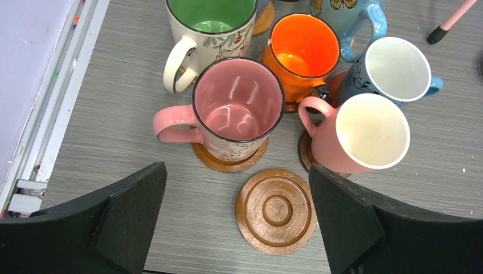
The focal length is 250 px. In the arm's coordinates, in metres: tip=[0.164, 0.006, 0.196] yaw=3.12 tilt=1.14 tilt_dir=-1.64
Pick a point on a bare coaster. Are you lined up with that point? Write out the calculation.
Bare coaster: pixel (275, 211)
Spot straight below the gripper: (223, 188)
Offset right in the image ~ 0.069 m
Offset up in the image ~ -0.030 m
Image right, in the arm's axes = (cos(yaw), sin(yaw)) = (cos(3.12), sin(3.12)) = (-1.000, 0.022)
Image up, in the arm's axes = (-sin(yaw), cos(yaw)) = (-0.022, -1.000)
Move = offset right * image right + offset up * image up = 0.069 * (-1.000, 0.022) + (-0.030) * (-0.022, -1.000) = (-0.068, 0.032) m
New position = tip + move = (0.164, 0.006) + (-0.068, 0.032) = (0.096, 0.038) m
Distance to move = sqrt((-0.068)**2 + 0.032**2) = 0.075 m
Lined up (within 0.02 m)? 0.075 >= 0.02, so no
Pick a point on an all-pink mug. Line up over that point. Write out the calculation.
All-pink mug: pixel (233, 112)
Spot straight below the gripper: (223, 188)
Offset right in the image ~ 0.010 m
Offset up in the image ~ 0.100 m
Image right, in the arm's axes = (cos(yaw), sin(yaw)) = (cos(3.12), sin(3.12)) = (-1.000, 0.022)
Image up, in the arm's axes = (-sin(yaw), cos(yaw)) = (-0.022, -1.000)
Move = offset right * image right + offset up * image up = 0.010 * (-1.000, 0.022) + 0.100 * (-0.022, -1.000) = (-0.012, -0.100) m
New position = tip + move = (0.164, 0.006) + (-0.012, -0.100) = (0.152, -0.094) m
Distance to move = sqrt((-0.012)**2 + (-0.100)**2) = 0.101 m
Lined up already (within 0.02 m)? 0.101 >= 0.02, so no
